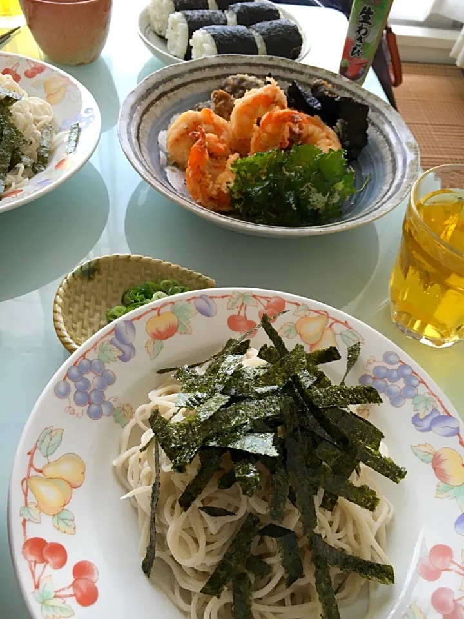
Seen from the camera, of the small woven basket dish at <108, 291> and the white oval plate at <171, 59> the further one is the white oval plate.
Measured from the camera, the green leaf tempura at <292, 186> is 62.1 cm away.
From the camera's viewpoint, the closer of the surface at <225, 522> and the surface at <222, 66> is the surface at <225, 522>.
